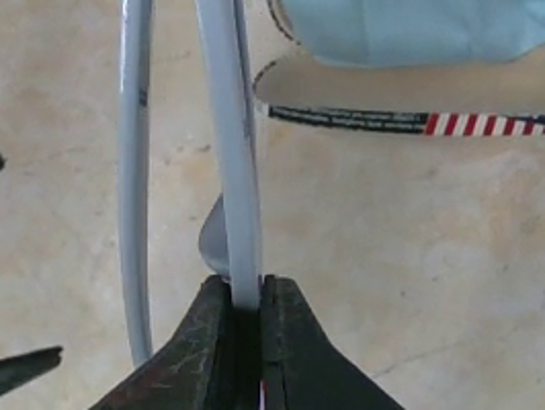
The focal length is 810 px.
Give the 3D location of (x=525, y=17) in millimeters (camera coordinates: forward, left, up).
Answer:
(363, -116, 86)

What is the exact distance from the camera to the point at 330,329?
0.404m

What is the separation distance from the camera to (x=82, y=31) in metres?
0.464

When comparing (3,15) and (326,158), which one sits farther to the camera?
(3,15)

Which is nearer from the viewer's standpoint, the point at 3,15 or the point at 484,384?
the point at 484,384

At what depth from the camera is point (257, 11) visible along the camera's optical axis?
431 mm

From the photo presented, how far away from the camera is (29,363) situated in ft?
0.689

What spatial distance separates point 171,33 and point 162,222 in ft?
0.345

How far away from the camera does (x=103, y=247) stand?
0.448 metres

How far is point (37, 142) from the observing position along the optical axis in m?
0.468

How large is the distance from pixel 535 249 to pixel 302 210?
0.381 ft

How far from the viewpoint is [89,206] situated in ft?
1.487

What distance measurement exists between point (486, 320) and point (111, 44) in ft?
0.835

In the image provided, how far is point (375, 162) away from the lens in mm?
403

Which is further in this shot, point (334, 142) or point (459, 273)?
point (334, 142)

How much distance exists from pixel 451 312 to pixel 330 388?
1.003 ft

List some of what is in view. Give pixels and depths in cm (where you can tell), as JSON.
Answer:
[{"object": "case", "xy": [443, 95], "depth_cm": 37.6}, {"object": "white sunglasses", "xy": [232, 76]}]

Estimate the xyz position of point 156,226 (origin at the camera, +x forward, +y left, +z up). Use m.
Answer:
(0.439, 0.063, -0.012)
